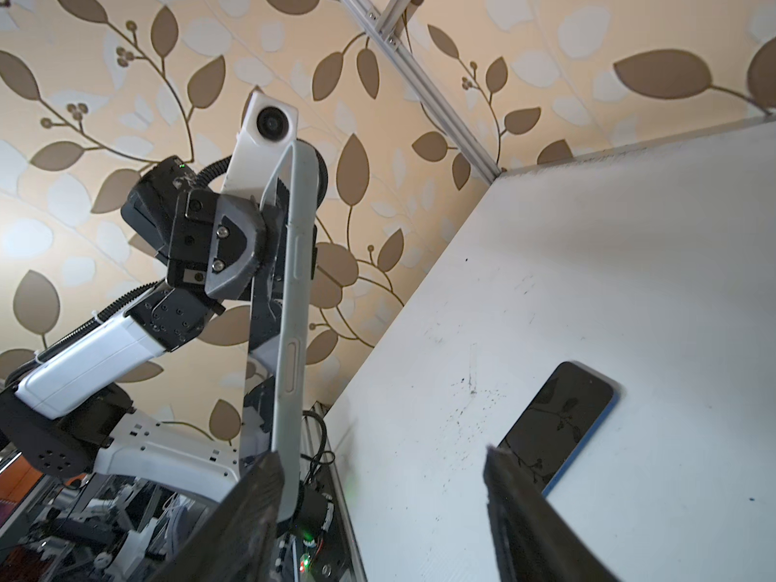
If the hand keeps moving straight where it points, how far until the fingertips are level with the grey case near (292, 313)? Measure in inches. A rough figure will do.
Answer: 2 inches
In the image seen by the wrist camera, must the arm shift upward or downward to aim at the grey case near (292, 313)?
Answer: up
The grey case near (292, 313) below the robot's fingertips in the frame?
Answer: no
